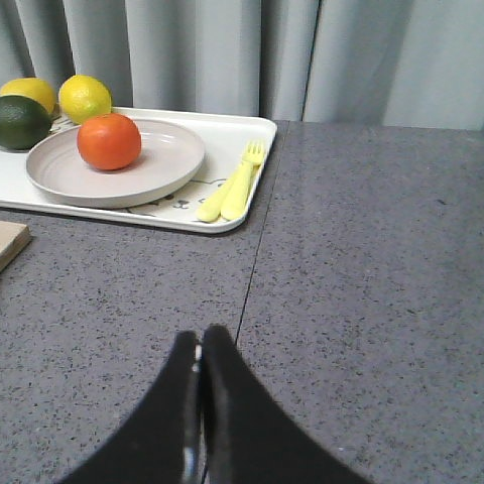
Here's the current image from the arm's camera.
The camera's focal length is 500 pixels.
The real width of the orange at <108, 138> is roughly 2.7 inches.
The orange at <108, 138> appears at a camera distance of 20.9 inches.
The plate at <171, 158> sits 22.9 inches from the camera.
